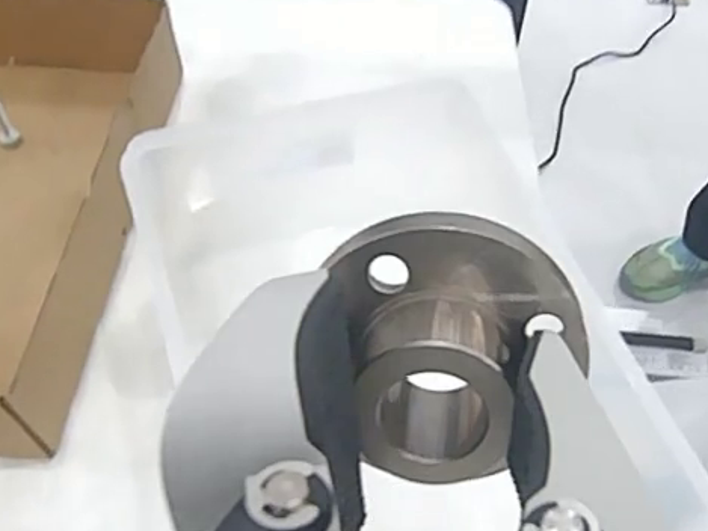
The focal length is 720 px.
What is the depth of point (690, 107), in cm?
182.1
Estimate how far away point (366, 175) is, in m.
0.452
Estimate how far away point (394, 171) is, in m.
0.459
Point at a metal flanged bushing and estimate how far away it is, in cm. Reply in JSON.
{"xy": [443, 294], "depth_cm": 13.4}
